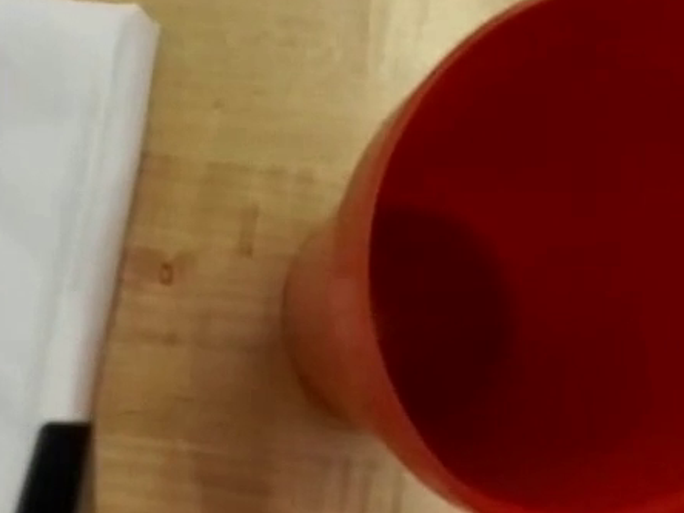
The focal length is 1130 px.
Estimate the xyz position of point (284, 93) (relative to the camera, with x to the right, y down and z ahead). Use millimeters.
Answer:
(-17, -45, 321)

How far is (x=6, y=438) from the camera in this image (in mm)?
290

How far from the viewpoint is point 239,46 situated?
1.050ft

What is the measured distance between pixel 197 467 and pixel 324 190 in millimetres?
85

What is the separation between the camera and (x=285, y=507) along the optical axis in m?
0.31

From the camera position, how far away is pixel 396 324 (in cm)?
31.0

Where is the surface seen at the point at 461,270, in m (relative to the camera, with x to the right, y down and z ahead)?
(0.031, 0.004, 0.305)

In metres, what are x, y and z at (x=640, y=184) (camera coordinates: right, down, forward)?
(0.061, -0.014, 0.246)

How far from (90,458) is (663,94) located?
0.13 meters

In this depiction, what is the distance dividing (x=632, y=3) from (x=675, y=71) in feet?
0.08

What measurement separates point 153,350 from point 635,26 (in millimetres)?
158

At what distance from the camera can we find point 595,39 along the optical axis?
20.8cm

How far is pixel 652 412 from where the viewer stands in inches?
9.47

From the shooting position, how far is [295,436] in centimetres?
31.2

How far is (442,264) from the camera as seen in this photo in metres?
0.31

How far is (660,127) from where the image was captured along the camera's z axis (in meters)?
0.23

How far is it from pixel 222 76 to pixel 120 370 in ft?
0.28
